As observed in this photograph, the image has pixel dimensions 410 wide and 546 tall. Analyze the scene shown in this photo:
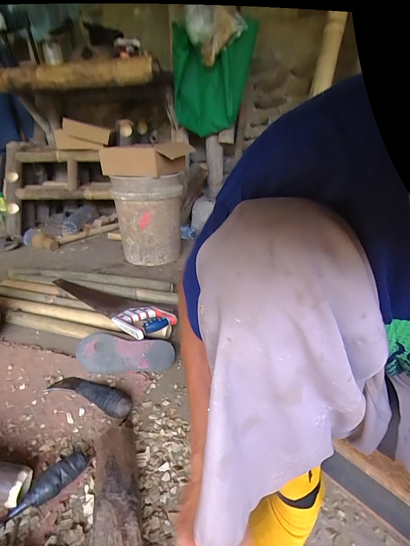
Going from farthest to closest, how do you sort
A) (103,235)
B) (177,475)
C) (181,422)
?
1. (103,235)
2. (181,422)
3. (177,475)

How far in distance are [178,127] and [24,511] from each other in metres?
1.330

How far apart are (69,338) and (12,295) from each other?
354 mm

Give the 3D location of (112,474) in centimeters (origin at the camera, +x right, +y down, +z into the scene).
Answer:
(-13.7, 29.9, 43.8)

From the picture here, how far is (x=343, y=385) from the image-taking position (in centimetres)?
17.5

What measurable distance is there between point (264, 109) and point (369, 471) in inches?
55.05

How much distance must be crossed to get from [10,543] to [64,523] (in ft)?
0.228

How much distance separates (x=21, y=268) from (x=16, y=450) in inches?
32.38

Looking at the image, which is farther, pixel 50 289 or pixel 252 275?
pixel 50 289

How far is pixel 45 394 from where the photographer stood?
635 mm

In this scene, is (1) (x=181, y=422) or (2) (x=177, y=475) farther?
(1) (x=181, y=422)

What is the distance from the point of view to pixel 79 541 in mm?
413

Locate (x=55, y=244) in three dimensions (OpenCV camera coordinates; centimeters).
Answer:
(-72.5, -14.0, 142.9)

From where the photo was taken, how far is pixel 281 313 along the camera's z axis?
0.161 meters

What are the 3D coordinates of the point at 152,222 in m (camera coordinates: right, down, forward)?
(-0.203, -0.196, 1.146)

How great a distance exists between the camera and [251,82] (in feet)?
4.197

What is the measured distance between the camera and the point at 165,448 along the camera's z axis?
53.6 cm

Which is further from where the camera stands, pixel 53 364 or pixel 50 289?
pixel 50 289

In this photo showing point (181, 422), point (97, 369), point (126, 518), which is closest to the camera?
point (126, 518)

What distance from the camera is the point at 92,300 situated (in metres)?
0.911

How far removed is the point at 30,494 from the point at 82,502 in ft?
0.255

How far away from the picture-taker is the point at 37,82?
1.555 m

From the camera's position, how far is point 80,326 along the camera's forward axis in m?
0.816
